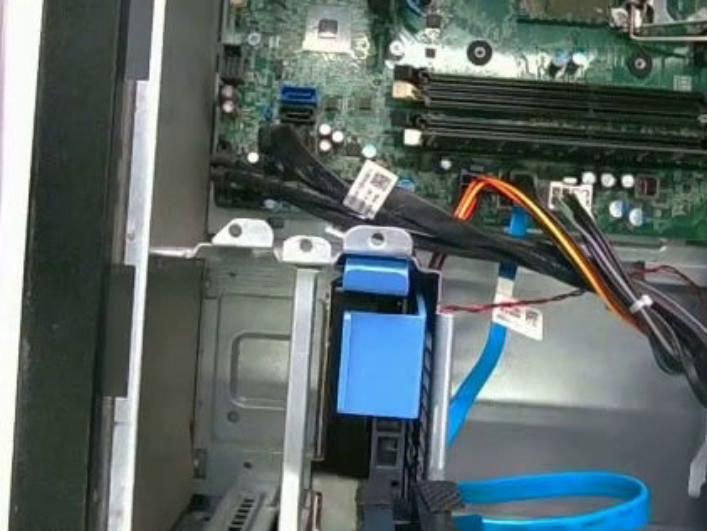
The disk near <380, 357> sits 17 centimetres from the camera.
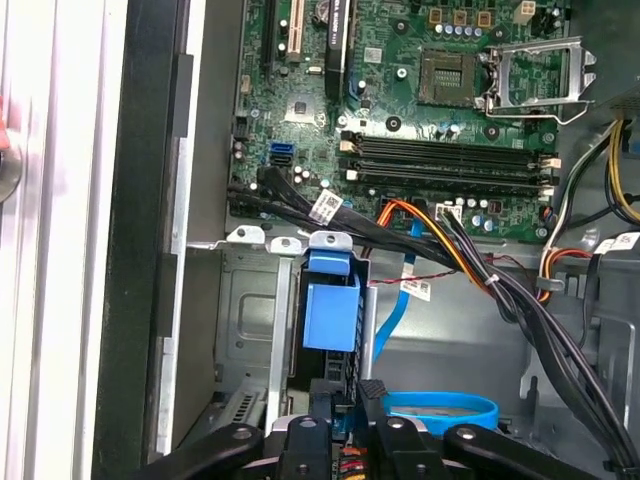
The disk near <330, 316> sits 16 centimetres from the camera.
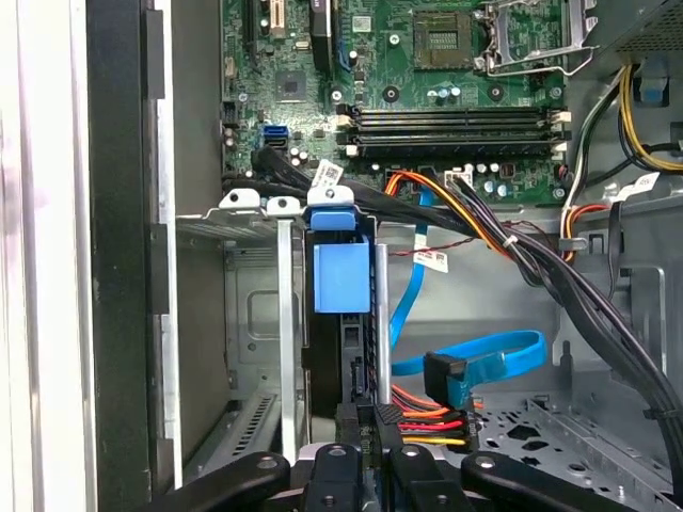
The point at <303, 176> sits 24 centimetres from the camera.
